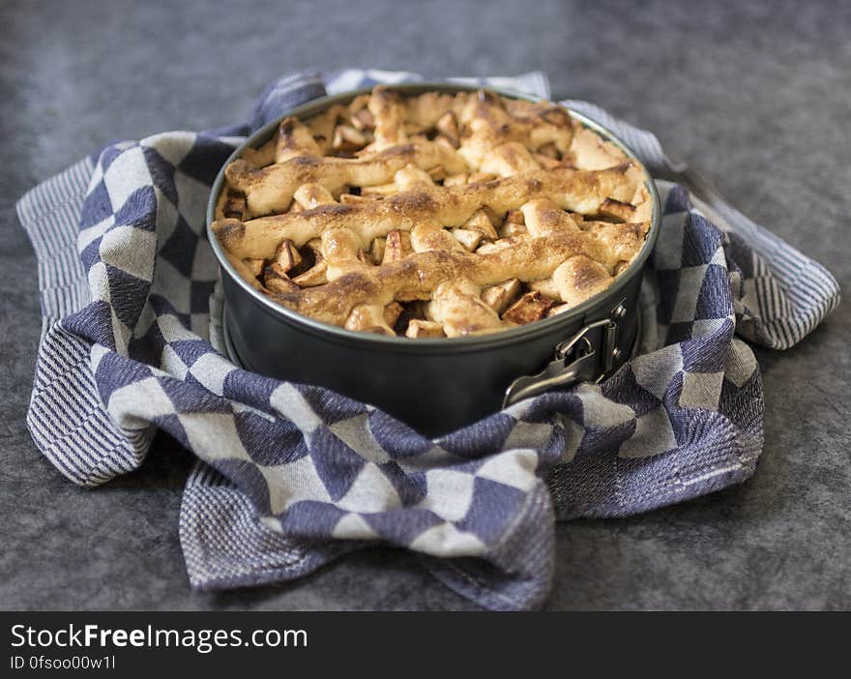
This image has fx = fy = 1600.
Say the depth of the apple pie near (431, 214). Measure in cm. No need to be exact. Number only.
86
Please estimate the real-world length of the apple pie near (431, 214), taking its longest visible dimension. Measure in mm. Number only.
240
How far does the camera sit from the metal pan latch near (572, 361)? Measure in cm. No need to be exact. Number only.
82
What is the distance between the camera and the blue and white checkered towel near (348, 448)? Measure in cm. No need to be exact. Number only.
79
